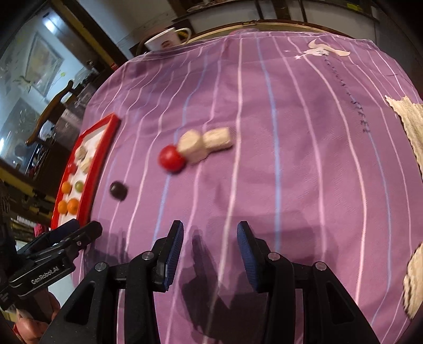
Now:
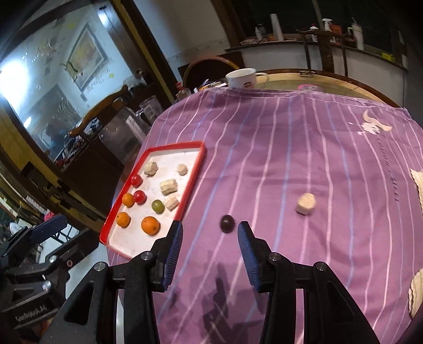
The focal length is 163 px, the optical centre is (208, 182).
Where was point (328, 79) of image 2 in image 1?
[276, 24]
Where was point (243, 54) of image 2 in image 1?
[191, 21]
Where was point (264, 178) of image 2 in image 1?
[160, 132]
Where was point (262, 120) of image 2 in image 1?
[177, 72]
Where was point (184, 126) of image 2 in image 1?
[108, 103]
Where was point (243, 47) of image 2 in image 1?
[190, 14]
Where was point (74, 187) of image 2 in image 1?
[48, 191]
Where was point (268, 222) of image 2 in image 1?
[155, 181]
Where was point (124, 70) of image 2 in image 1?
[75, 65]
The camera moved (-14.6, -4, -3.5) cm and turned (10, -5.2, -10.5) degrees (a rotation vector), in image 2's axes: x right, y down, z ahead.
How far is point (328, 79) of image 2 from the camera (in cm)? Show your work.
In image 1: (276, 24)
Lens distortion: too large to triangulate
Depth by eye ≈ 50.7 cm
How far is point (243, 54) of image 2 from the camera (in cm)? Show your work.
In image 1: (191, 21)
Lens distortion: too large to triangulate
Depth by eye ≈ 119.3 cm
